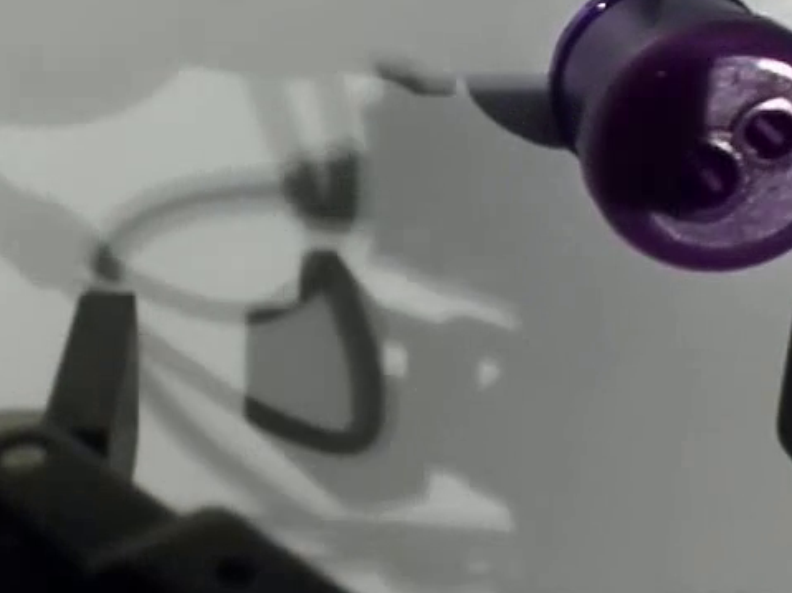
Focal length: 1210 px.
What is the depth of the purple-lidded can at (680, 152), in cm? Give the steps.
Real span ≈ 4.3 cm
Endpoints: (627, 240), (763, 17)
Apparent span = √((763 − 627)² + (240 − 17)²) = 261 px
Depth = focal length × real span / apparent span = 1210 × 4.3 / 261 = 19.9 cm
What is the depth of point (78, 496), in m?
0.108
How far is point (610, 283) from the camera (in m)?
0.275
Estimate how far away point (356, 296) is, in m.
0.284
